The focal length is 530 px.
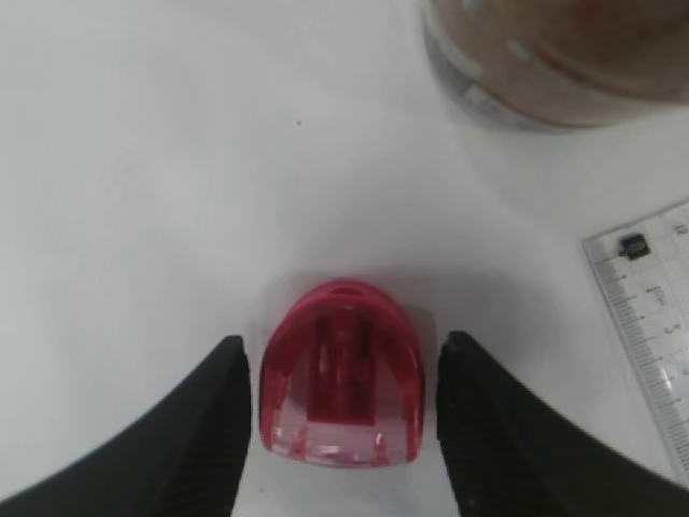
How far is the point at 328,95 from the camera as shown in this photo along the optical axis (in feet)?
0.412

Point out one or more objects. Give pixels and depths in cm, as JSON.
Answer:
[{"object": "ruler", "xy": [646, 312], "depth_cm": 12.2}, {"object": "red pencil sharpener", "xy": [340, 377], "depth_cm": 11.7}]

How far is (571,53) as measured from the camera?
63 mm

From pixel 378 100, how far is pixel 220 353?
0.220 ft

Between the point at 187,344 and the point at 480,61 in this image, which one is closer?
the point at 480,61

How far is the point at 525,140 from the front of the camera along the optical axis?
12.2cm

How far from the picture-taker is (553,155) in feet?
0.400

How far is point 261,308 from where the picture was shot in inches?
5.23

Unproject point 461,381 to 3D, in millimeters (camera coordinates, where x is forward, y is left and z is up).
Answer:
(101, -22, -27)

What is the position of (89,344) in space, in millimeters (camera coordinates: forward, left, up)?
(138, 67, -27)

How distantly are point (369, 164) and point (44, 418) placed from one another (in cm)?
10.9

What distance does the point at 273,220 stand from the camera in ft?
0.427

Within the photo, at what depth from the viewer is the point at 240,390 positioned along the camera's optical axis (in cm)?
10.6

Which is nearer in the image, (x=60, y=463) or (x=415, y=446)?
(x=415, y=446)

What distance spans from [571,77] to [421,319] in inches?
2.90

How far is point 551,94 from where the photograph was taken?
0.078m

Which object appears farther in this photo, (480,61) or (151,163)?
(151,163)

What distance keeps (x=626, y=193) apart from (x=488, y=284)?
0.122 feet
